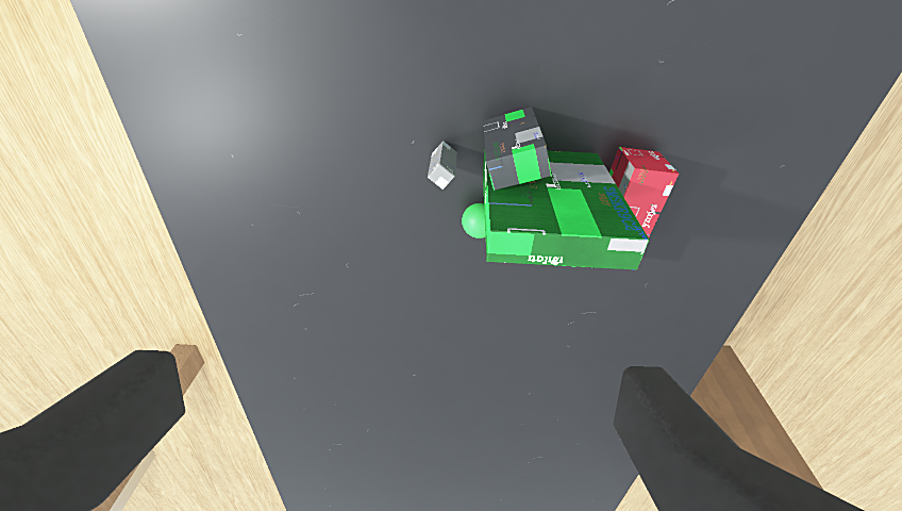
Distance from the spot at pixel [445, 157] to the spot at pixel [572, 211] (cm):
14
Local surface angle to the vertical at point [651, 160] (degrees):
0
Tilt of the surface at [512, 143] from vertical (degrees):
0
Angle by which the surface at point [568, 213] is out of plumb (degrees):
0
